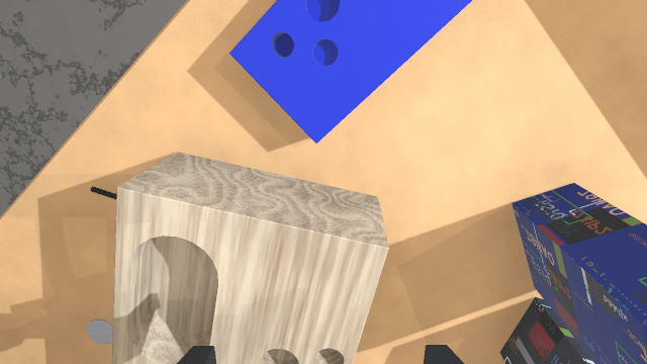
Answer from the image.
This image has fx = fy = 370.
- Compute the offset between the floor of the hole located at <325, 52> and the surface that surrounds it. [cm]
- 0.6 cm
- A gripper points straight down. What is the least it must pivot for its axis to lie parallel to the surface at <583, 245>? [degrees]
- 0 deg
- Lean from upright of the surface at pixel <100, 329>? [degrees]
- 90 deg
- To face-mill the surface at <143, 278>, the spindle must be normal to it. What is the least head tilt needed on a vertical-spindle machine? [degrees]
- 90 deg
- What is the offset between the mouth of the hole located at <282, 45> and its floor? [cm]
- 1.4 cm
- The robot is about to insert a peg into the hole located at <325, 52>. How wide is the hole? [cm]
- 1.4 cm
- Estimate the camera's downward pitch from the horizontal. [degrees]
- 70 deg
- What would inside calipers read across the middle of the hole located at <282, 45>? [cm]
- 1.3 cm
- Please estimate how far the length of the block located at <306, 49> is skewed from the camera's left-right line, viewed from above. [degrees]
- 43 deg
